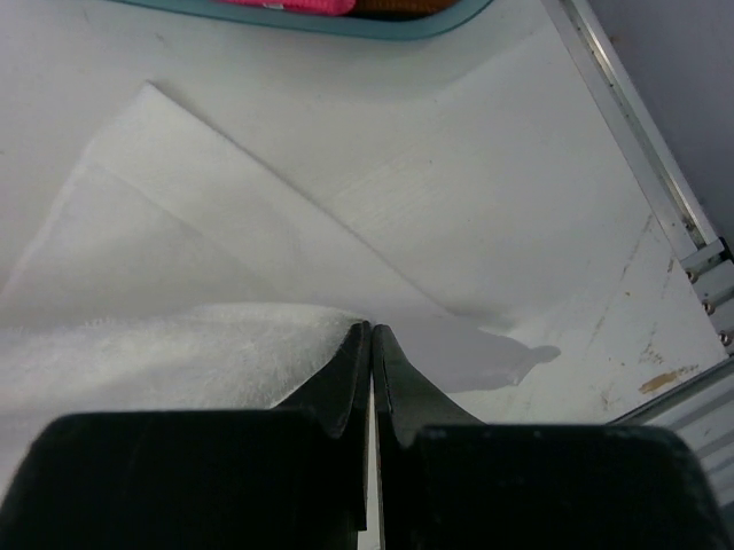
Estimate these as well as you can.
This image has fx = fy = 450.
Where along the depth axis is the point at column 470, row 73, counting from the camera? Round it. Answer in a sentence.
The camera sees the point at column 470, row 73 at a depth of 34 cm.
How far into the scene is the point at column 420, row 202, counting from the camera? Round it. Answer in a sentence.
Measured from the camera, the point at column 420, row 202 is 34 cm away.
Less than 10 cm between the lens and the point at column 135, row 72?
no
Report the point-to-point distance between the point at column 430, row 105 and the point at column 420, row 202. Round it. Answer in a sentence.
The estimated distance from the point at column 420, row 202 to the point at column 430, row 105 is 7 cm.
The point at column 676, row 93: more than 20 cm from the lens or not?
yes
